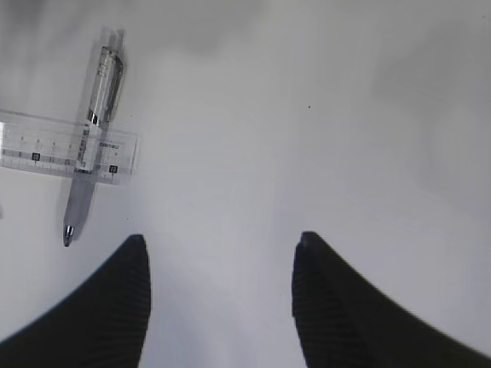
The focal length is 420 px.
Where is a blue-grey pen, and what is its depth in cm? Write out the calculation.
Pixel: (107, 80)
Endpoints: (69, 244), (118, 35)
Size in the image = sqrt((118 - 69)^2 + (244 - 35)^2) = 215 px
True size: about 14.8 cm
Depth = focal length * true size / size in the image = 420 * 14.8 / 215 = 28.9 cm
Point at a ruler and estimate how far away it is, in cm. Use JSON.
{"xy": [20, 141], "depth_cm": 27.6}
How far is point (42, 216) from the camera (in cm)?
29.5
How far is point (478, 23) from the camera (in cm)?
31.2
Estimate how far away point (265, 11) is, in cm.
29.6
